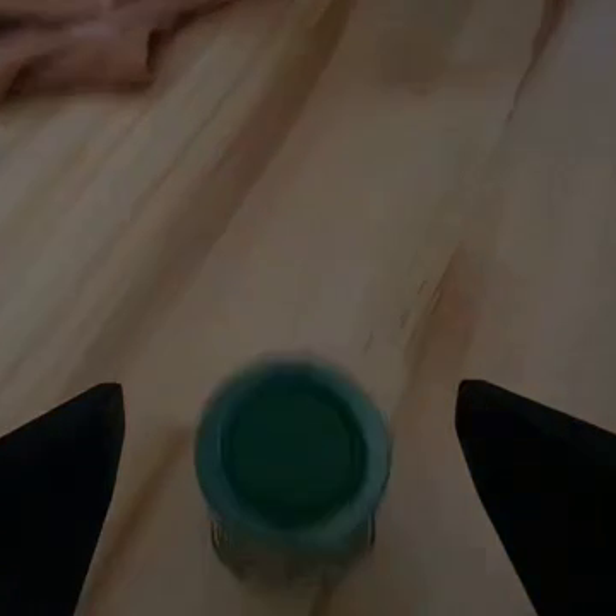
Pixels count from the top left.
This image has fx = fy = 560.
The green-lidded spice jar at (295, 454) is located 2 centimeters from the end effector's fingertips.
